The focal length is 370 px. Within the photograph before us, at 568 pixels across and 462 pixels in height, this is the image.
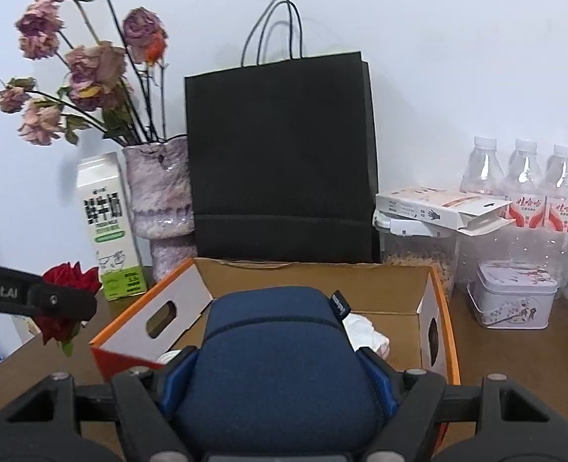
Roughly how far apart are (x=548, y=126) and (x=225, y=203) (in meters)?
0.48

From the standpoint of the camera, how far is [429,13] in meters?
0.43

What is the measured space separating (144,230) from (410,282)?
1.277 ft

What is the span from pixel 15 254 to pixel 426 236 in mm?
1124

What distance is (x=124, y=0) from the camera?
0.56 meters

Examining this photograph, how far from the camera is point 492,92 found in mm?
433

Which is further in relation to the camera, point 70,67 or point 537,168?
point 537,168

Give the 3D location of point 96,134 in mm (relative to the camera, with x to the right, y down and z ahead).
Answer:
(-384, -207, 677)

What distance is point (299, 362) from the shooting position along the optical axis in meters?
0.10

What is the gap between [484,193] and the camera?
45.1cm

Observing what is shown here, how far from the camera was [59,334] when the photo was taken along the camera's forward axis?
184 millimetres

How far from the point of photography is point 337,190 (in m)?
0.44

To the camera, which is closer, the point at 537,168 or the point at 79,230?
the point at 537,168

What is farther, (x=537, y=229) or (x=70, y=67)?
(x=537, y=229)

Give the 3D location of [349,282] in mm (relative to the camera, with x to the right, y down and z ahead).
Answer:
(82, 64, 457)

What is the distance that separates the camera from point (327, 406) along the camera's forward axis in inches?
3.42

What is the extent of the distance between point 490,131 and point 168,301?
492 mm

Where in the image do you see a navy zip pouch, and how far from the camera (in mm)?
[273,354], 105 mm
